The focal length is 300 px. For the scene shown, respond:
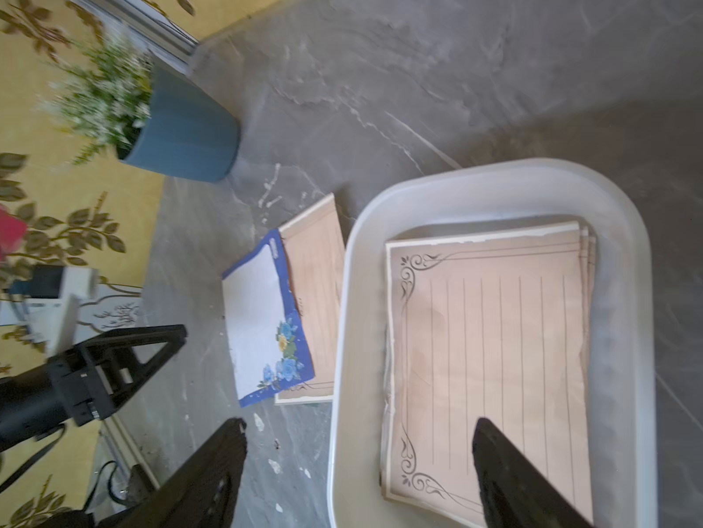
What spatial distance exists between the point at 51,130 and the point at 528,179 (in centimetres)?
70.9

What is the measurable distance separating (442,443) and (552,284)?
0.419ft

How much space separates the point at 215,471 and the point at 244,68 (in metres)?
0.548

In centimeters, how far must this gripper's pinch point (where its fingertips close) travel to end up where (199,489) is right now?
4.4

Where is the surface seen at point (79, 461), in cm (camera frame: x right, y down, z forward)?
(-54.7, 37.0, 59.2)

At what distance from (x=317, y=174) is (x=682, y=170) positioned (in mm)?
296

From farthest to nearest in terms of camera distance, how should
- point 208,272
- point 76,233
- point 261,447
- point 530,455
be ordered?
point 76,233
point 208,272
point 261,447
point 530,455

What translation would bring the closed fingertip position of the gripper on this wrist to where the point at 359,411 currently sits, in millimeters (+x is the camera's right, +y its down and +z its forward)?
(6, 53, 130)

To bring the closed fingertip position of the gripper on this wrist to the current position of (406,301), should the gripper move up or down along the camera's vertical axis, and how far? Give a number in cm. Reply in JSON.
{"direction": "up", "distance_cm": 2.3}

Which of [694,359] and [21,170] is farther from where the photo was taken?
[21,170]

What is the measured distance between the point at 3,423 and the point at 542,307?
0.411m

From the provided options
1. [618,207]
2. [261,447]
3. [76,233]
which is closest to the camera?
[618,207]

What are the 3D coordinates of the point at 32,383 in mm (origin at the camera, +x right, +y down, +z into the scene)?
(-263, 92, 243)

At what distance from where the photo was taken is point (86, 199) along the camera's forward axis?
1.788 feet

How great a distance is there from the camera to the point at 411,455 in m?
0.224

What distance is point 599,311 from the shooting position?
0.172m

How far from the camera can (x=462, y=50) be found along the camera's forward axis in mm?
263

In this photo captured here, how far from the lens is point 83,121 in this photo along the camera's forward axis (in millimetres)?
330

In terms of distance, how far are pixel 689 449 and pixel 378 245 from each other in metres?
0.206

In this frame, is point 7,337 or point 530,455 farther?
point 7,337

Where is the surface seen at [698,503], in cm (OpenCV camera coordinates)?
(17.9, 11.5, 15.1)

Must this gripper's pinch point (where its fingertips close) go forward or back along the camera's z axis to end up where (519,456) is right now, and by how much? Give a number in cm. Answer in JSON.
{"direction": "back", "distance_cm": 2.0}

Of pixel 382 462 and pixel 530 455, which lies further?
pixel 382 462

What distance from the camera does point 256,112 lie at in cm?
44.3

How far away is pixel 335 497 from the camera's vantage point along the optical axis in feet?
0.677

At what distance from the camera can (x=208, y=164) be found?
0.421m

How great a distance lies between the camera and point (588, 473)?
16.7cm
